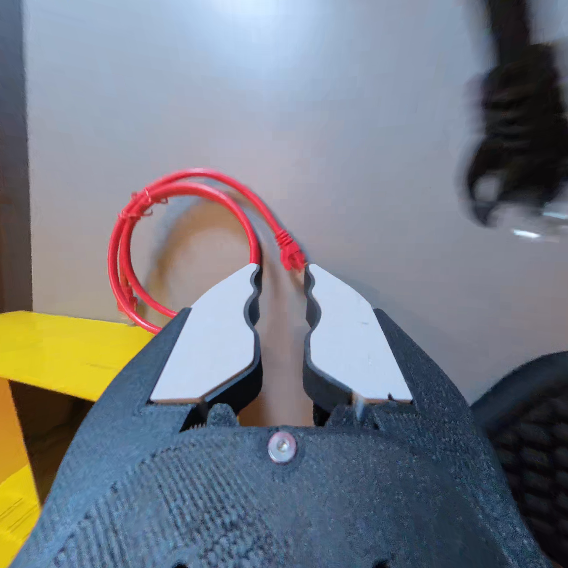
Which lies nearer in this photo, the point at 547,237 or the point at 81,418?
the point at 547,237

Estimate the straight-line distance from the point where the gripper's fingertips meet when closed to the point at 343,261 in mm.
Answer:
50

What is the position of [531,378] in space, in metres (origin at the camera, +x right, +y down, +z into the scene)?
(0.146, 0.056, 0.141)

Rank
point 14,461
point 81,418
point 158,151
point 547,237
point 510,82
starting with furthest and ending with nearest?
point 14,461, point 81,418, point 158,151, point 547,237, point 510,82

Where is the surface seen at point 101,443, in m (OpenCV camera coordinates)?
(-0.041, 0.036, 0.054)

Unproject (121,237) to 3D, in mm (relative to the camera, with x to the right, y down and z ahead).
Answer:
(-125, -36, 183)

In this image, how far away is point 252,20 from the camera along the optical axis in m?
0.156

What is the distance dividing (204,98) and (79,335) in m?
0.211

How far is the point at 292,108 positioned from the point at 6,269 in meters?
0.354

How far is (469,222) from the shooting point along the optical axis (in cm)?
14.4

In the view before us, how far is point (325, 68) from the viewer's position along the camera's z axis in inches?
5.91

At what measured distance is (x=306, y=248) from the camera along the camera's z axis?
17.4cm

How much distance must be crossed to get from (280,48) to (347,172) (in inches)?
3.58

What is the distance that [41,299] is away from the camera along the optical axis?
264 millimetres

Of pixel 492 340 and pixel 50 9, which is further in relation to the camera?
pixel 50 9

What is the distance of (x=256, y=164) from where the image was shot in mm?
173

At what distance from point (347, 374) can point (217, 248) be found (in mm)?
155

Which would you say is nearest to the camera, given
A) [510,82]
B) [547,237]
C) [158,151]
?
[510,82]

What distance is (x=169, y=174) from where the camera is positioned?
0.193 metres

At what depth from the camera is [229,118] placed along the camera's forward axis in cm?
17.2

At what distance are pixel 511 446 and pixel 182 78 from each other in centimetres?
32.9

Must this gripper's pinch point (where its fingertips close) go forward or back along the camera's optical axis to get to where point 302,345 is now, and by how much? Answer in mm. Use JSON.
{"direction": "forward", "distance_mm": 47}

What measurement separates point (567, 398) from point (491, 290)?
0.220 ft

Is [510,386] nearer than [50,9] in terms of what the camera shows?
Yes

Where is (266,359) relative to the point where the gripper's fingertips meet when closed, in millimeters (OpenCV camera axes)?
(-15, 73, 57)

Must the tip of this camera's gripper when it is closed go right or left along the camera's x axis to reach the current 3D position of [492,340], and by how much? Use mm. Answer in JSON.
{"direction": "right", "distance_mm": 133}

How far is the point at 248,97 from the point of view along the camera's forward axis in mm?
166
